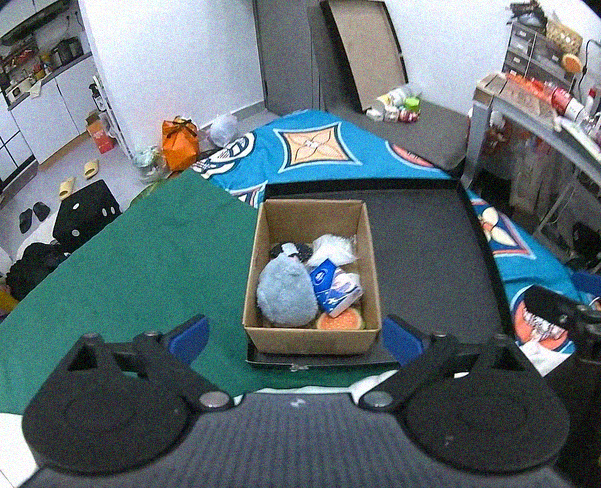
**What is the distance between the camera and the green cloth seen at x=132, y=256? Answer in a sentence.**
The green cloth seen at x=132, y=256 has a depth from the camera of 18.1 in.

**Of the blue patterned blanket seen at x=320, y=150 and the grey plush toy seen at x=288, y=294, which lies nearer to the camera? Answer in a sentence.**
Of the blue patterned blanket seen at x=320, y=150 and the grey plush toy seen at x=288, y=294, the lower depth value goes to the grey plush toy.

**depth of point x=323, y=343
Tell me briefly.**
Point x=323, y=343 is at a depth of 11.4 in.

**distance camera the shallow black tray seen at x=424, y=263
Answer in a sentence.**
By my estimate, the shallow black tray seen at x=424, y=263 is 16.0 in from the camera.

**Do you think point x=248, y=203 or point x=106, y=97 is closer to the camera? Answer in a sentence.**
When point x=248, y=203 and point x=106, y=97 are compared by distance to the camera, the closer is point x=248, y=203.

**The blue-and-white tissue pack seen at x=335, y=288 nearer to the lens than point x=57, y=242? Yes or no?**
yes

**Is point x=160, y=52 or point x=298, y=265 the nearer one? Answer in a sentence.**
The nearer to the camera, of point x=160, y=52 and point x=298, y=265, is point x=298, y=265.

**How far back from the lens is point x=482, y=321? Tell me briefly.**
Point x=482, y=321 has a depth from the camera of 13.5 in.

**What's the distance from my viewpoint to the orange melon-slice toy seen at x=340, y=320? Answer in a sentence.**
In this image, the depth of the orange melon-slice toy seen at x=340, y=320 is roughly 12.8 in.

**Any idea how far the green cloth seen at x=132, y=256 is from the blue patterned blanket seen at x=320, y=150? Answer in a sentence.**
The distance of the green cloth seen at x=132, y=256 from the blue patterned blanket seen at x=320, y=150 is about 17.6 in.

